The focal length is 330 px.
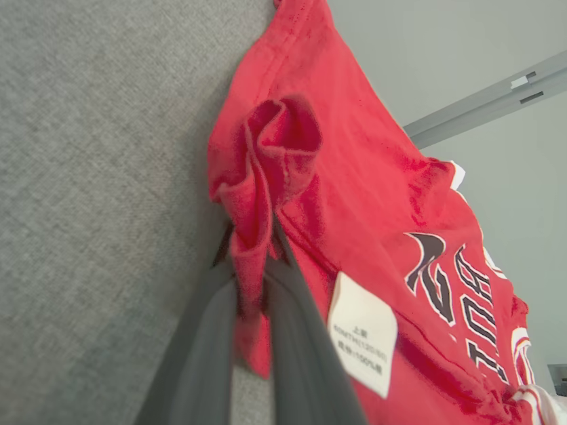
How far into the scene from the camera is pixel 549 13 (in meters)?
0.508

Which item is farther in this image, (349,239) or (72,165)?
(349,239)

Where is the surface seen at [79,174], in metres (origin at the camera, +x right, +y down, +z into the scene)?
(-0.055, -0.010, 0.083)

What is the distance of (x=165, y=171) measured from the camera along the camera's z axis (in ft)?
0.337

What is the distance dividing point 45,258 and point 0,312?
0.015 m

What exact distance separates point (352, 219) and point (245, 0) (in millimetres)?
132

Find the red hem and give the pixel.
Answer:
(254, 190)

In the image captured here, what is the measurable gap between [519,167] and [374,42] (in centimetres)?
38.9

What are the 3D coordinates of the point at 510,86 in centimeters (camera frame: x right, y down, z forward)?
(38.6, -21.6, 59.6)

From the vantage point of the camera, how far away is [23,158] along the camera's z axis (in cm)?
7.4

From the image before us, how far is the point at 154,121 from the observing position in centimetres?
10.5

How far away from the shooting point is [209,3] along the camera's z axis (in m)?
0.147

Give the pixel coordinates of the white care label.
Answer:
[362, 334]

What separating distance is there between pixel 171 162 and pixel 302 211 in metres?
0.053

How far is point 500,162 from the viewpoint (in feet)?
2.313

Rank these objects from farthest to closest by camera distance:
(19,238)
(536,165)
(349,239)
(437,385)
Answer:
1. (536,165)
2. (437,385)
3. (349,239)
4. (19,238)

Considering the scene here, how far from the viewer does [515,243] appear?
84.1 cm

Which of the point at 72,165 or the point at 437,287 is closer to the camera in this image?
the point at 72,165

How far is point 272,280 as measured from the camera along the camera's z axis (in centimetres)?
8.0
